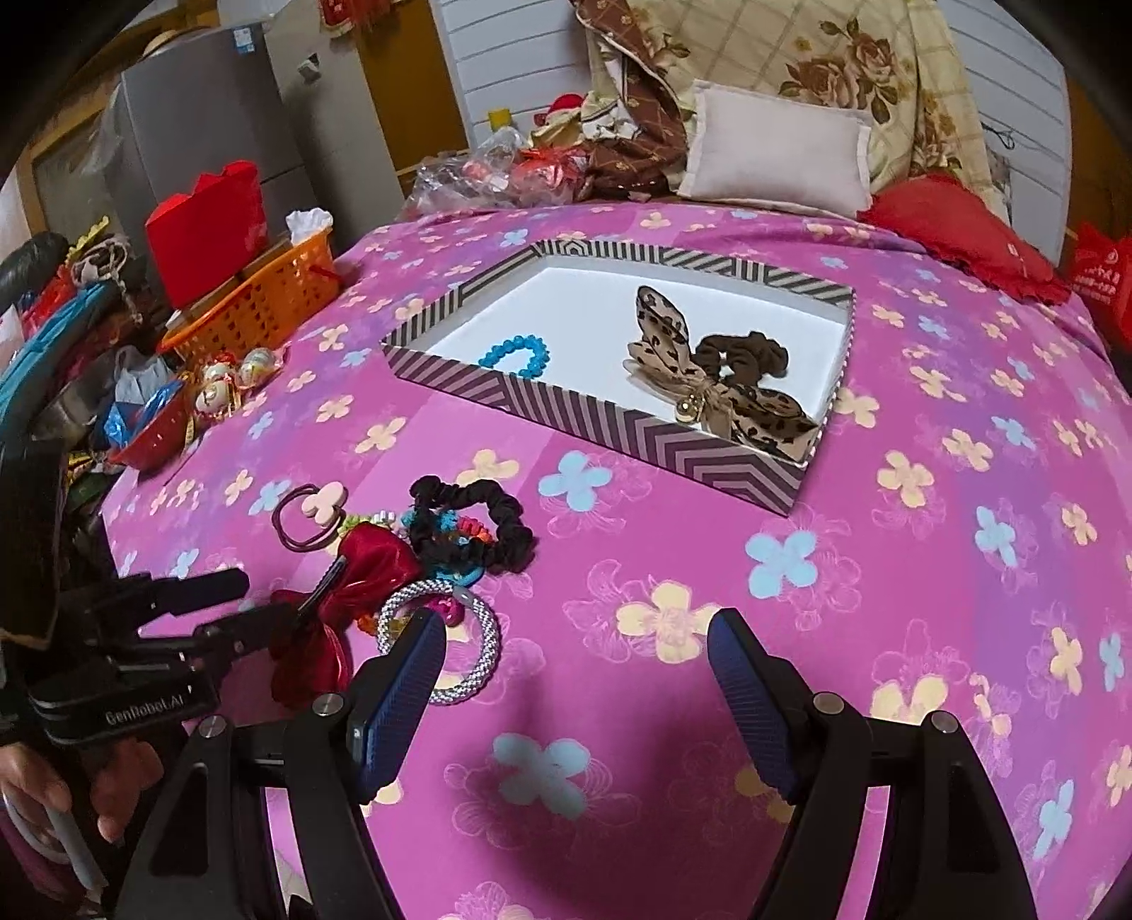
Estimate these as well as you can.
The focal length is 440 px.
gripper opening for the black scrunchie near 513,548 (cm) ... 5.8
depth order the orange basket near 296,282 vs the leopard bow near 744,413 - farther ... orange basket
